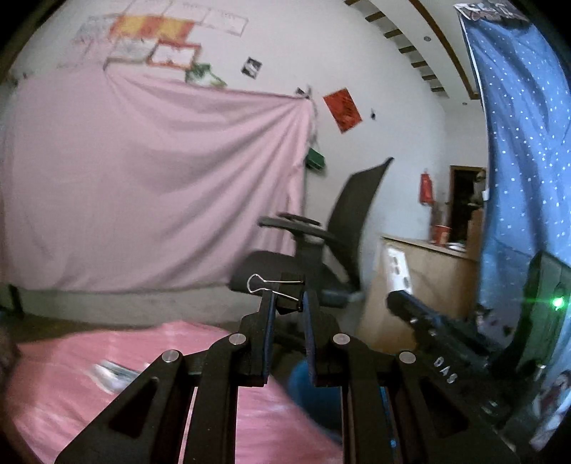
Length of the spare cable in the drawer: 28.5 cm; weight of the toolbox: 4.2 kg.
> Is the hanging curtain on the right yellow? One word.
No
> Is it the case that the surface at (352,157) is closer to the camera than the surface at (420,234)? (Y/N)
Y
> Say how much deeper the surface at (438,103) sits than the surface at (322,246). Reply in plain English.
The camera's distance to the surface at (438,103) is greater than its distance to the surface at (322,246) by 1.96 m.
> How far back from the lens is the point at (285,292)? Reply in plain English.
From where the picture was taken, the point at (285,292) is about 0.13 m away.
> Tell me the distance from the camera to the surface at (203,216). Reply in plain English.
The surface at (203,216) appears at a camera distance of 1.02 m.
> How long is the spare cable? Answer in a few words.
28.5 cm
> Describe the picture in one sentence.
A room with a black office chair, a table with a pink cover, a pink cloth hanging behind it, a blue curtain on the right, and black robotic equipment in the foreground.
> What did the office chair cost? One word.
Unknown
